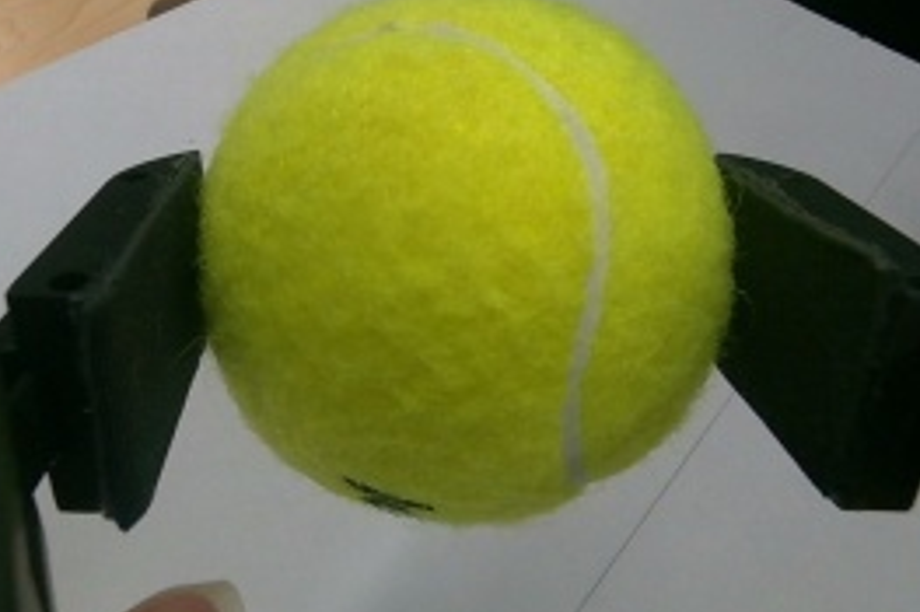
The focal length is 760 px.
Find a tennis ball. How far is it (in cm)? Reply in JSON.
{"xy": [463, 222], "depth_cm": 8.0}
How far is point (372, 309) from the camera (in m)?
0.083
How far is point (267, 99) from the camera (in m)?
0.093
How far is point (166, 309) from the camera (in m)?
0.091
